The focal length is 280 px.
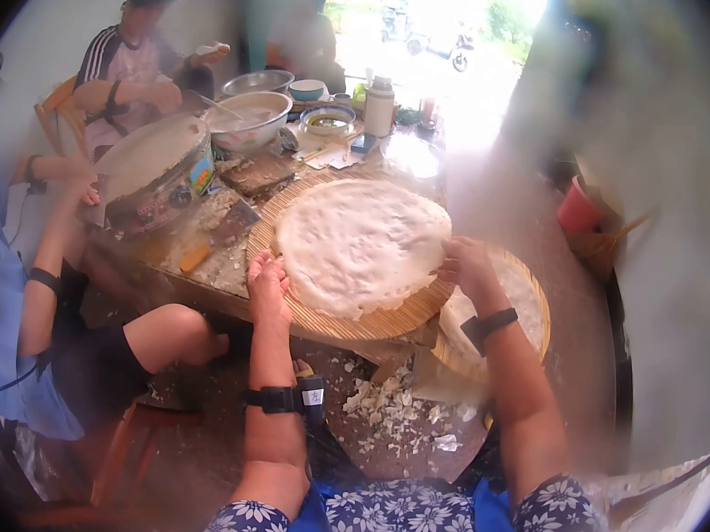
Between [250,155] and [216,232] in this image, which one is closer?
[216,232]

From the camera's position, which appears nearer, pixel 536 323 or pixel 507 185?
pixel 536 323

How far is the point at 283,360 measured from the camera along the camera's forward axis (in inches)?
14.12

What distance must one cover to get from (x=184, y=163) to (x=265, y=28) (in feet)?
4.579

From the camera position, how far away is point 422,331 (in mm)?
462

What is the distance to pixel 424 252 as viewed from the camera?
50.2 centimetres

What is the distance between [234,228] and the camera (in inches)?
21.13

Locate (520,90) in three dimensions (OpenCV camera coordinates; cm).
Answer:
(129.5, -137.8, 156.6)

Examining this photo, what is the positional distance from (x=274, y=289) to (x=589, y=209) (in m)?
1.711

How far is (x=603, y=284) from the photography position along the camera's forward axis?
3.538 feet

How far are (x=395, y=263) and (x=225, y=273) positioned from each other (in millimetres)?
323

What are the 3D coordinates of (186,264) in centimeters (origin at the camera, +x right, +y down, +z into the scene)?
(-33.0, -0.2, 47.4)

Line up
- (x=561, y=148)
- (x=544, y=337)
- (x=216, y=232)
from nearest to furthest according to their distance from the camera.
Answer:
1. (x=216, y=232)
2. (x=544, y=337)
3. (x=561, y=148)

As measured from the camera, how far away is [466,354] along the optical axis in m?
0.618

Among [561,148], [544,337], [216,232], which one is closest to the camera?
[216,232]

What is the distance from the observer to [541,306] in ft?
2.277

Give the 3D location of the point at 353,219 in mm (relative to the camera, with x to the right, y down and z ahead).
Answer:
(-3, -97, 582)

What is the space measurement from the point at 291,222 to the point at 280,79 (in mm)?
748

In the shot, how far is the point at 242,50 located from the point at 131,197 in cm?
180.4

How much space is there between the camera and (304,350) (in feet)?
2.860

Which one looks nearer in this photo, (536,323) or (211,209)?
(211,209)

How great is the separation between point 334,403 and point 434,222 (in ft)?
2.030

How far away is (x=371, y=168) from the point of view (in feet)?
2.321
